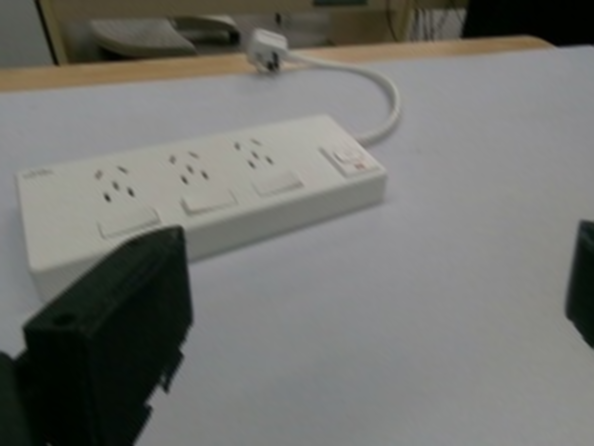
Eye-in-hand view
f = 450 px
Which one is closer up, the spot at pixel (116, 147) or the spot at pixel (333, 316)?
The spot at pixel (333, 316)
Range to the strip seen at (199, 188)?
~10.8 inches
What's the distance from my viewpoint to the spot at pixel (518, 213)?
~12.5 inches
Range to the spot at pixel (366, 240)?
~11.3 inches
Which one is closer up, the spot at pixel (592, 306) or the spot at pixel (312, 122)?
The spot at pixel (592, 306)
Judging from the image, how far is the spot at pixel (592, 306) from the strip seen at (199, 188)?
~9.0 inches
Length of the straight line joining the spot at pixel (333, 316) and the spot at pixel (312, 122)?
~6.5 inches
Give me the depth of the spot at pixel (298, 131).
~13.1 inches
